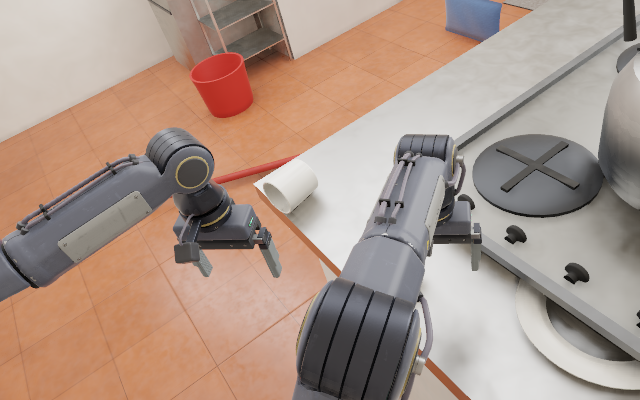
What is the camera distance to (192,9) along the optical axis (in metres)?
3.49

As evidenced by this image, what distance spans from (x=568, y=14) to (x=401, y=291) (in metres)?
1.37

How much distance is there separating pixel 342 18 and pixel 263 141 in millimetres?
1389

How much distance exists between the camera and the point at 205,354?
201.7 centimetres

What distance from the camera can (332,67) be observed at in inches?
137.30

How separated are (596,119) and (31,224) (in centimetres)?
106.8

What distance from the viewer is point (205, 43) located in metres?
3.67

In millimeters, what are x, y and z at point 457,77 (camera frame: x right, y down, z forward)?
(381, -339, 1341)

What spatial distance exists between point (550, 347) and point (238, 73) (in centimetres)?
278.9

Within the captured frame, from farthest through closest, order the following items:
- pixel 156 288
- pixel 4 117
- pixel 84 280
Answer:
pixel 4 117 > pixel 84 280 > pixel 156 288

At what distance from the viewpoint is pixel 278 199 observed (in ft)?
3.71

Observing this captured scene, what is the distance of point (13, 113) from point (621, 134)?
4.24 metres

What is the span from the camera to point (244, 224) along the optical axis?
655mm

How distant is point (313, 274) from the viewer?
7.169 ft

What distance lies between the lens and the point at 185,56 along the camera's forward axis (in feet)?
12.58

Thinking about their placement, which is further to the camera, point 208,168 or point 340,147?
point 340,147

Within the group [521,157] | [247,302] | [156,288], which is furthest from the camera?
[156,288]

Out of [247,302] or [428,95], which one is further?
[247,302]

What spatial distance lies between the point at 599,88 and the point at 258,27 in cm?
327.3

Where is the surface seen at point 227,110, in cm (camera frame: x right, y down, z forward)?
(-62.7, -60.7, 328.1)

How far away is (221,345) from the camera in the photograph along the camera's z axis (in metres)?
2.03

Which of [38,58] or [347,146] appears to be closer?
[347,146]

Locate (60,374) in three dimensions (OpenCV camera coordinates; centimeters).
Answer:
(-113.5, 76.3, 211.6)
